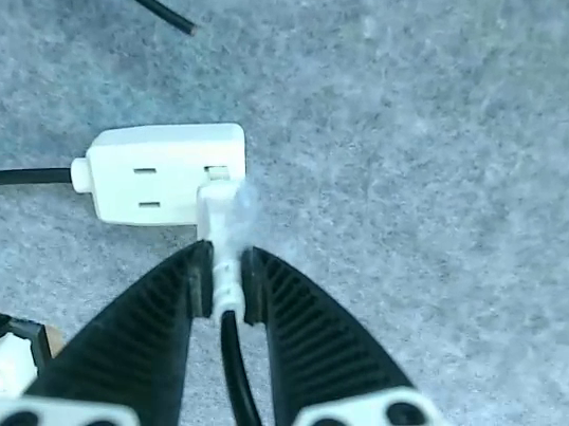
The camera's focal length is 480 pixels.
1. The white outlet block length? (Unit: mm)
57 millimeters.
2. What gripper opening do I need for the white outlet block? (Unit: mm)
32 millimeters.
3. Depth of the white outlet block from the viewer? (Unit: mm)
147 millimeters.
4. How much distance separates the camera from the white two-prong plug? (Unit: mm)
132 millimeters.
